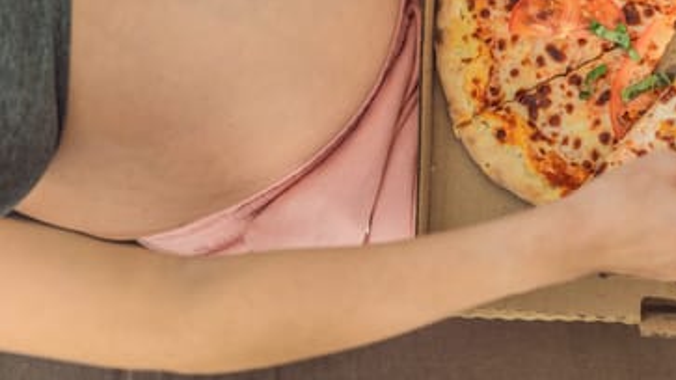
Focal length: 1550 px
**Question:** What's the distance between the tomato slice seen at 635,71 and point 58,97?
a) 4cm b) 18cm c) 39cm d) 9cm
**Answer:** c) 39cm

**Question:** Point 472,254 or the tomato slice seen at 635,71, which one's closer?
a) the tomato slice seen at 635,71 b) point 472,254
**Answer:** b) point 472,254

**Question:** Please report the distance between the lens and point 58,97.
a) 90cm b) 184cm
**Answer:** a) 90cm

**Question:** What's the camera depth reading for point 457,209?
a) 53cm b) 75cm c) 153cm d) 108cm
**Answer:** d) 108cm

